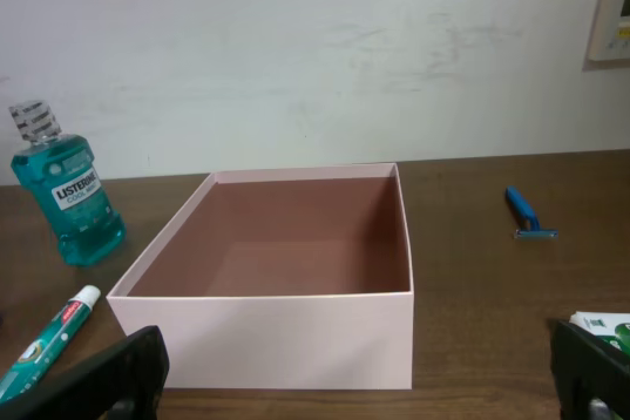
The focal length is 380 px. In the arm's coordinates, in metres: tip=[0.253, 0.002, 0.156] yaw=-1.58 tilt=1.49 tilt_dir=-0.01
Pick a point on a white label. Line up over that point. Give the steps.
White label: at (76, 190)
Where the gripper would land: below the image
Error right in the image ≈ -0.297 m
Error up in the image ≈ 0.291 m
Image right, in the arm's axes = (cos(yaw), sin(yaw)) = (cos(-1.58), sin(-1.58)) = (-0.009, -1.000)
Image up, in the arm's axes = (-sin(yaw), cos(yaw)) = (1.000, -0.009)
Move = error right × image right + error up × image up = -0.297 × (-0.009, -1.000) + 0.291 × (1.000, -0.009) = (0.294, 0.294) m
Goal = tip + move = (0.253, 0.002) + (0.294, 0.294) = (0.547, 0.296) m
Length of the move = √(0.294² + 0.294²) = 0.416 m
Lined up before moving (within 0.02 m)? 0.416 ≥ 0.02, so no
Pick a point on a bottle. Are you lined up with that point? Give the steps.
Bottle: at (53, 168)
Where the gripper would land: below the image
Error right in the image ≈ -0.305 m
Error up in the image ≈ 0.285 m
Image right, in the arm's axes = (cos(yaw), sin(yaw)) = (cos(-1.58), sin(-1.58)) = (-0.009, -1.000)
Image up, in the arm's axes = (-sin(yaw), cos(yaw)) = (1.000, -0.009)
Move = error right × image right + error up × image up = -0.305 × (-0.009, -1.000) + 0.285 × (1.000, -0.009) = (0.288, 0.302) m
Goal = tip + move = (0.253, 0.002) + (0.288, 0.302) = (0.541, 0.304) m
Length of the move = √(0.288² + 0.302²) = 0.417 m
Lined up (within 0.02 m)? 0.417 ≥ 0.02, so no
